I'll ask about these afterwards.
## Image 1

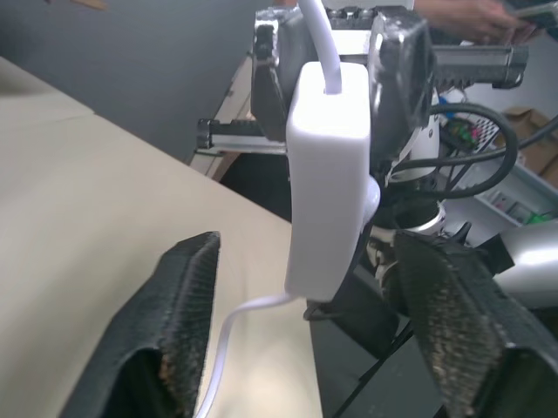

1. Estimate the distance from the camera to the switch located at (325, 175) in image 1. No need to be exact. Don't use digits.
six centimetres
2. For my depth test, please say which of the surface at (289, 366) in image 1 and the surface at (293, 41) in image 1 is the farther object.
the surface at (289, 366) in image 1
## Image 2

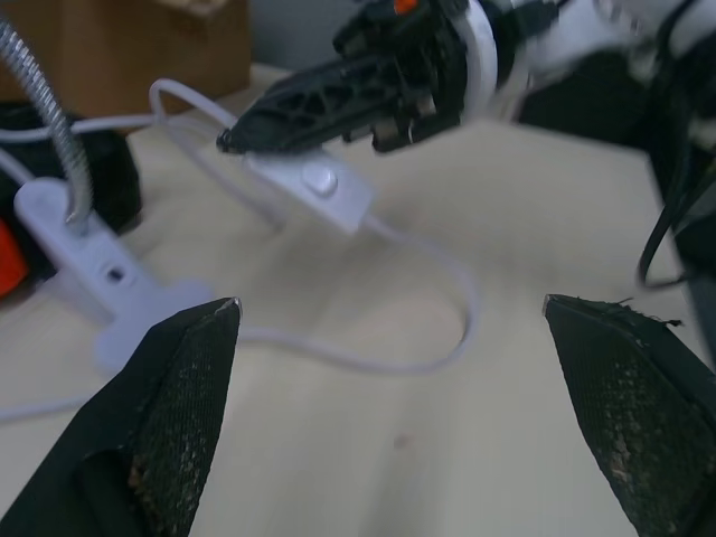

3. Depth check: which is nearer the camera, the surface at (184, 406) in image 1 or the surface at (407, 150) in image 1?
the surface at (184, 406) in image 1
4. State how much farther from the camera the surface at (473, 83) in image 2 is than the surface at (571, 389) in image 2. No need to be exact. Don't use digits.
eleven centimetres
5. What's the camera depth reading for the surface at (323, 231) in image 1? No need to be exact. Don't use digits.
seven centimetres
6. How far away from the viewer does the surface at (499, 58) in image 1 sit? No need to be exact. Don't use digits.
twelve centimetres
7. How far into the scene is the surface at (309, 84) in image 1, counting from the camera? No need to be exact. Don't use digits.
six centimetres
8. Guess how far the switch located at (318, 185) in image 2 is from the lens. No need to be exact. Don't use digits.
nineteen centimetres
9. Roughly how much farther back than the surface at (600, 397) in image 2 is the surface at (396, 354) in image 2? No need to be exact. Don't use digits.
eighteen centimetres
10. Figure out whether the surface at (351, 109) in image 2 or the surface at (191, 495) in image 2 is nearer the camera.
the surface at (191, 495) in image 2
